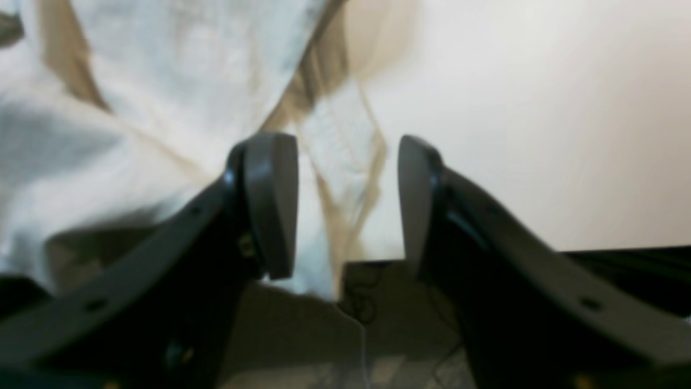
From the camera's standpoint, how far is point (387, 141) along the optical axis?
20.0 cm

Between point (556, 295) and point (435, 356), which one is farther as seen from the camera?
point (435, 356)

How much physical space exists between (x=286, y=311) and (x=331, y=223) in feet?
2.557

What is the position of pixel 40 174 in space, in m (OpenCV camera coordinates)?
(-0.128, -0.008, 0.143)

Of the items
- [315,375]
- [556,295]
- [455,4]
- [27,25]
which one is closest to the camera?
[556,295]

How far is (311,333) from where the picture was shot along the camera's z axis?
92.1 cm

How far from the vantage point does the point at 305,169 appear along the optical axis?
0.182 m

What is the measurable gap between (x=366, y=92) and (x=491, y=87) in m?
0.084

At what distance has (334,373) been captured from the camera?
941mm

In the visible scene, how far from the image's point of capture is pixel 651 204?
10.28 inches

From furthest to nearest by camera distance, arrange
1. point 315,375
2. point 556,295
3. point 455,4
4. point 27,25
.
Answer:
point 315,375
point 455,4
point 27,25
point 556,295

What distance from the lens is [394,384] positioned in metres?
0.985

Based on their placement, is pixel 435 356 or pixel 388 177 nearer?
pixel 388 177

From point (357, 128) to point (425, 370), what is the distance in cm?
100.1

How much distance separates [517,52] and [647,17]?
124 mm

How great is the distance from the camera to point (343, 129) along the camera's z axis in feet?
0.634

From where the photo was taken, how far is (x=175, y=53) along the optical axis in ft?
0.553

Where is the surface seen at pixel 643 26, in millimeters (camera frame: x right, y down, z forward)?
(221, -124, 248)

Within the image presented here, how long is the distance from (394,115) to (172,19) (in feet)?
0.411

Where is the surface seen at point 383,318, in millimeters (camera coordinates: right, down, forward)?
(107, 342, 966)

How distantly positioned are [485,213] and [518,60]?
0.190 metres

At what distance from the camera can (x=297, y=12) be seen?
6.52 inches
